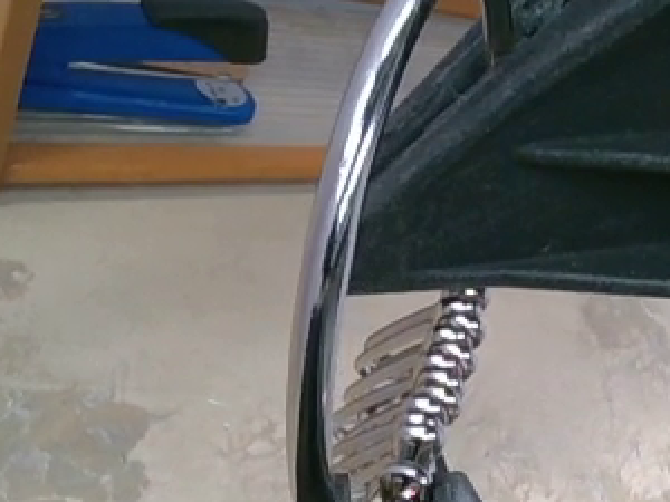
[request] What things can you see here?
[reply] I can see a blue stapler, a curved shiny metal bar, a dark angular piece, a row of metal loops and some wooden edging.
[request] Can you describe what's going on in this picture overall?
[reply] A curved, shiny metal bar and a dark, angular piece fill much of the close-up view, with a row of shiny metal loops below them. Behind, a blue stapler lies on a greyish surface edged with wood. The rest of the background is a worn beige surface.
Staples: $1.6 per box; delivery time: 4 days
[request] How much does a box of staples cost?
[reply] $1.6 per box
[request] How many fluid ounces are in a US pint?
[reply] There are 16 US fluid ounces in a US pint.
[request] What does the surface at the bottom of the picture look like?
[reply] Beige, with worn, blotchy patches
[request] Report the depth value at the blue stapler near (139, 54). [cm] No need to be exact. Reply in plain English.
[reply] The depth is 46 centimeters.
